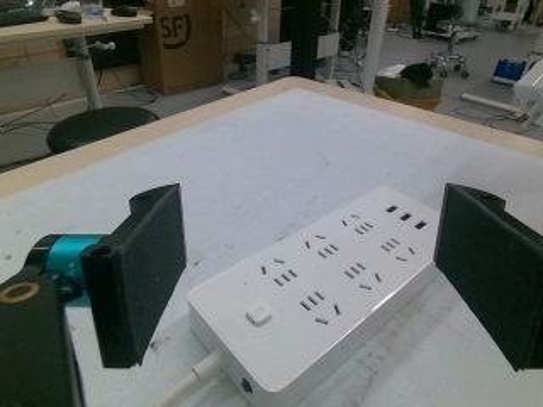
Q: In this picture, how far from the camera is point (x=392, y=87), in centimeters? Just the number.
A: 221.4
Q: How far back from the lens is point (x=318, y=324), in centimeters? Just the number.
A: 21.6
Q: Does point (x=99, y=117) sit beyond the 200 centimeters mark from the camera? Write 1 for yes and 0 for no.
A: 0
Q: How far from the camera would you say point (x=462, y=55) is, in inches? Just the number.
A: 134.5
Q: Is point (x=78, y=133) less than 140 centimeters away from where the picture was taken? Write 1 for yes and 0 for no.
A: 1
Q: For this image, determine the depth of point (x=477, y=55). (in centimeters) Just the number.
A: 363.7
